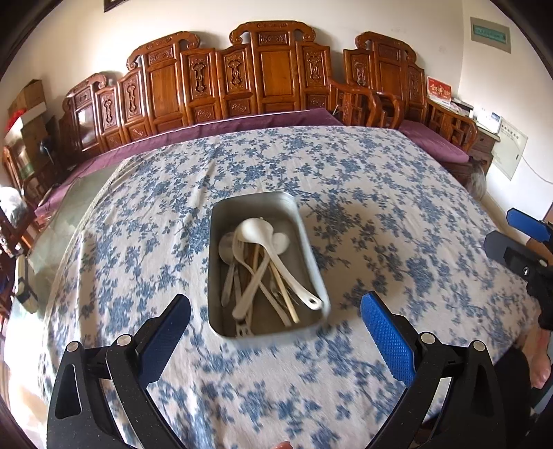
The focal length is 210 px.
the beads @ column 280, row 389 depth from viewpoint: not visible
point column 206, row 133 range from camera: 0.968 meters
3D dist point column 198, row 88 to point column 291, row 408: 1.451 meters
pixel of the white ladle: column 273, row 252
